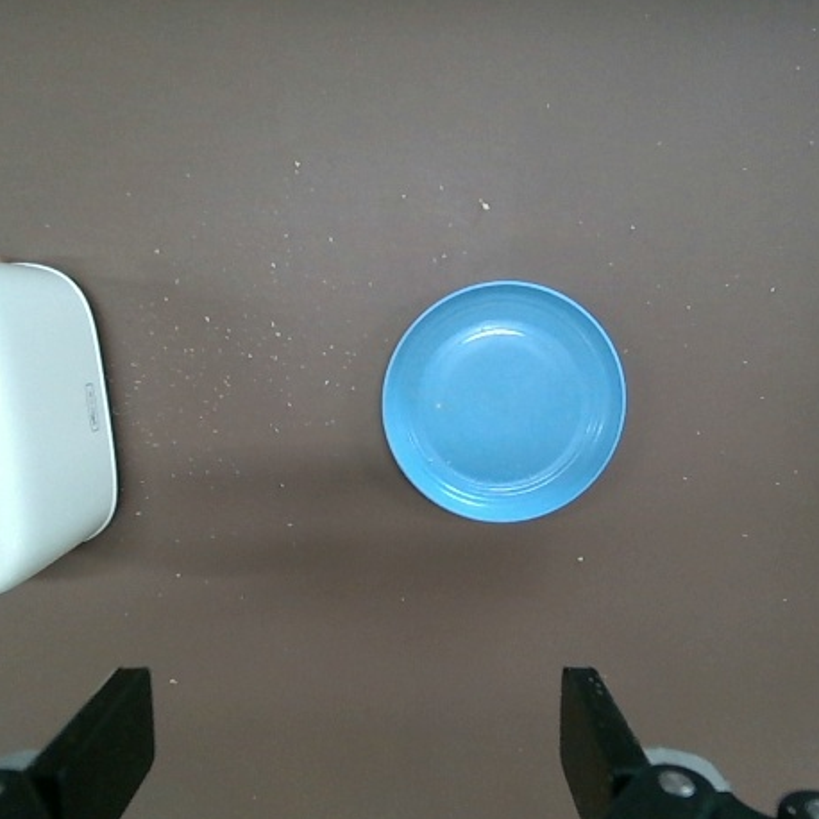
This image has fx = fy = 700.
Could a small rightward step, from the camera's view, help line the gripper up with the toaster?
No.

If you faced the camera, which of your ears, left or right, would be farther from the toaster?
Left.

